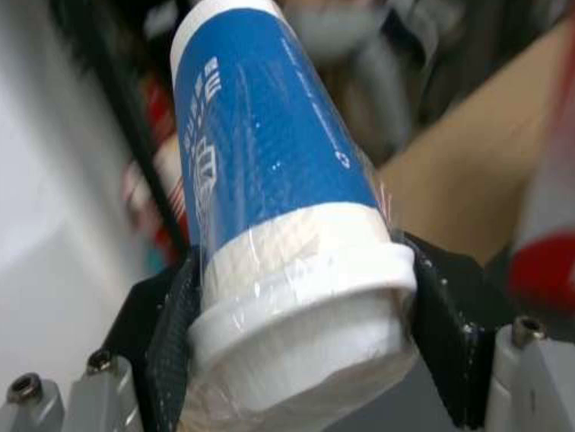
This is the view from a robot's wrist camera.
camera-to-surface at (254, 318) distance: 9.1 centimetres
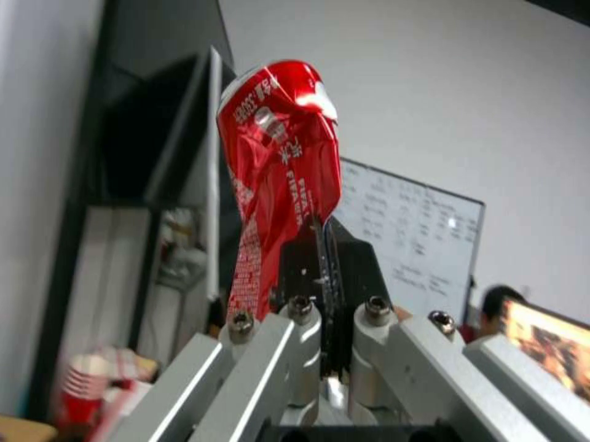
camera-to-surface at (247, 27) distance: 243.3 centimetres
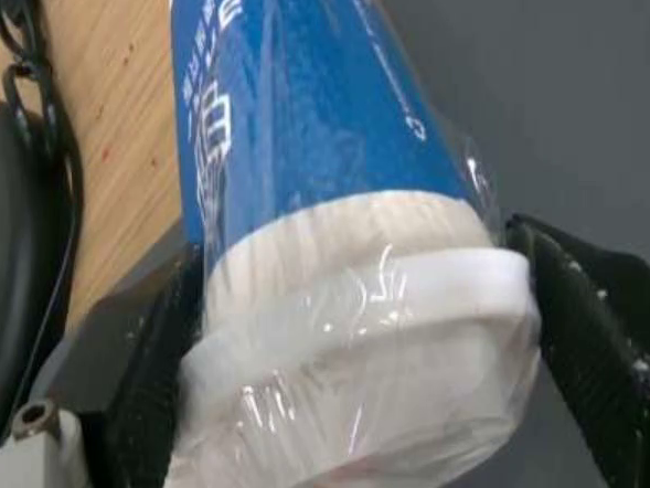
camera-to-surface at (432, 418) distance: 11.1 centimetres
